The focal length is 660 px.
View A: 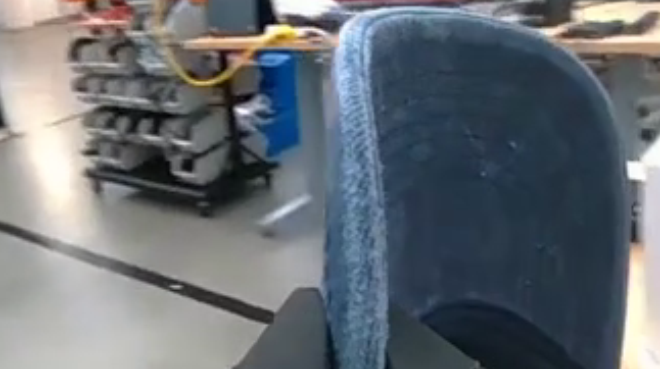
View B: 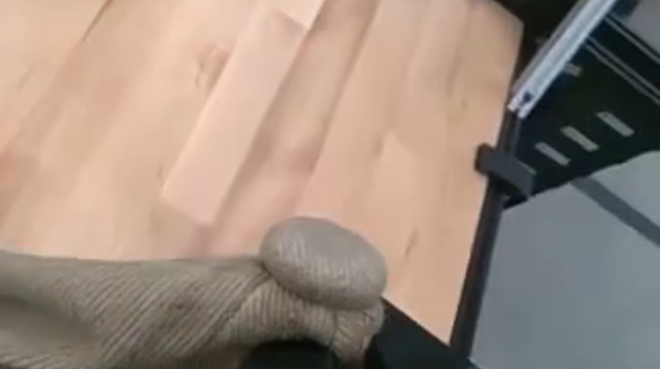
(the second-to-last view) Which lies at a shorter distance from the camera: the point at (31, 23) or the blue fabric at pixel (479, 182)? blue fabric at pixel (479, 182)
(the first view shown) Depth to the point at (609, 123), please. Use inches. 6.3
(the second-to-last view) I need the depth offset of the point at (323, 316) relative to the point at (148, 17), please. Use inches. -105.0
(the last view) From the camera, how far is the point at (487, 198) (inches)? 23.0
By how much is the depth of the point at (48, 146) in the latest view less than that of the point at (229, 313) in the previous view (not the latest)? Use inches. 71.7
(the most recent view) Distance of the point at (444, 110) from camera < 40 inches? yes
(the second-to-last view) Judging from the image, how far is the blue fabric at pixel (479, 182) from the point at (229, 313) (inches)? 84.2
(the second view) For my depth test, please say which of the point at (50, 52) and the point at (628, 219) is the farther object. point at (628, 219)
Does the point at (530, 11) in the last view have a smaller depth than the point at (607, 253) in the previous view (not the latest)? no
